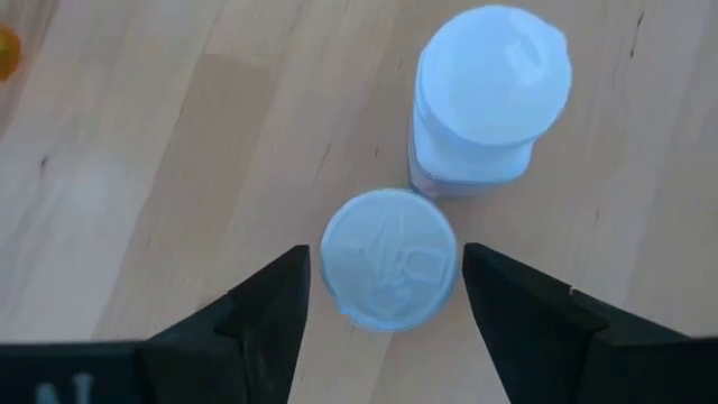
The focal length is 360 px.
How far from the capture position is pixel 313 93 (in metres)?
0.182

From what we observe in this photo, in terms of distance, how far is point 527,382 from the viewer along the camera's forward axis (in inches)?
2.98

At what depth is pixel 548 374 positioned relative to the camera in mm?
69

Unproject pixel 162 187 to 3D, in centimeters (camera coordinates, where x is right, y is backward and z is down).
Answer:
(-9.9, -18.3, -0.7)

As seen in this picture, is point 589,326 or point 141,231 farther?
point 141,231

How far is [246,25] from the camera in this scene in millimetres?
190

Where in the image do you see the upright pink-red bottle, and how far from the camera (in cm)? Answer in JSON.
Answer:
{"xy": [389, 258], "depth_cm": 9.6}

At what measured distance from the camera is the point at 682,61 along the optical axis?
0.546 ft

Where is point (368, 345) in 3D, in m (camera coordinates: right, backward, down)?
(0.005, -0.164, 0.065)

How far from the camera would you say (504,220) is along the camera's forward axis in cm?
16.5

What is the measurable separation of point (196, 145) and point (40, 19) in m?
0.123

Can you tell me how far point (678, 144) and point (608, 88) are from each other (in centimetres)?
3.9

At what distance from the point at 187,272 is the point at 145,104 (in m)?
0.091

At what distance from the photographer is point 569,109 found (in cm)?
16.8

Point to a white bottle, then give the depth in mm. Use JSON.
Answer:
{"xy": [485, 94], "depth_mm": 91}

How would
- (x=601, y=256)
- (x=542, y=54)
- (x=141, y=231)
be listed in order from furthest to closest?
(x=141, y=231) > (x=601, y=256) > (x=542, y=54)

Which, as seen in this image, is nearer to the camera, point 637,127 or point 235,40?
point 637,127

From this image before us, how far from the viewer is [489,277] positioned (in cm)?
9.0

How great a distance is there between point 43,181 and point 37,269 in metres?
0.046
